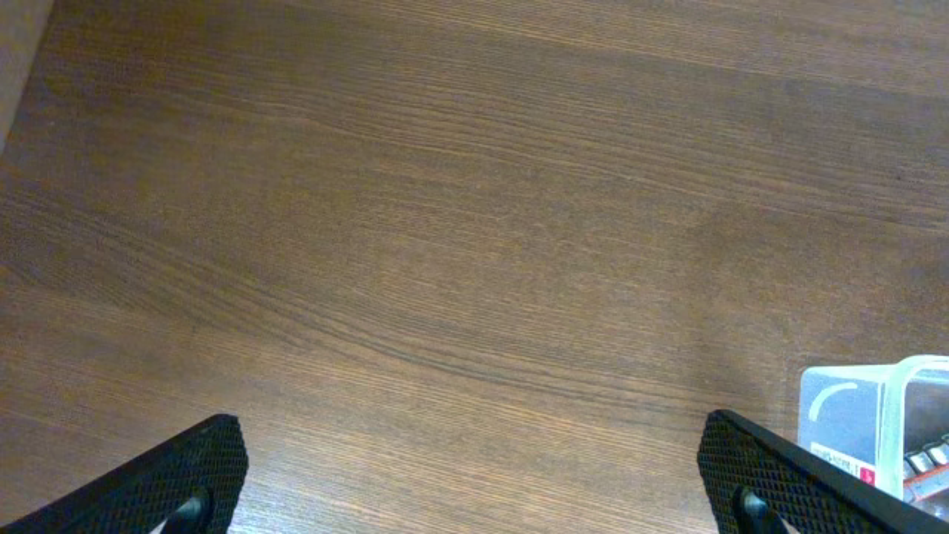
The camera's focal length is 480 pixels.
### Lateral offset, tool tip to the container located at (857, 408)?
Lining my fingers up with the container located at (857, 408) takes a sideways move of 26.0 cm right.

### Given the gripper's current pointing direction, how far ahead of the fingertips is the container located at (857, 408)?
Only counting the approach direction, the container located at (857, 408) is forward of the fingertip plane by 17.8 cm.

